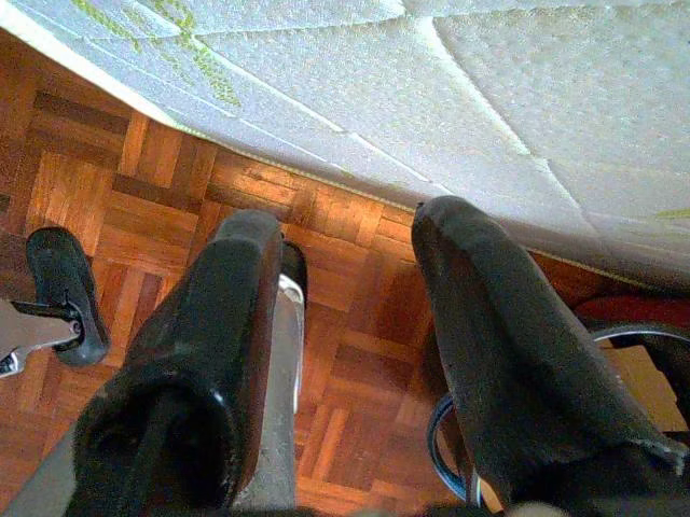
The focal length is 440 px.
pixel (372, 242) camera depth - 68.7 cm.
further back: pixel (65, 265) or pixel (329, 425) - Pixel (329, 425).
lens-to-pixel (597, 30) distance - 10.1 cm.
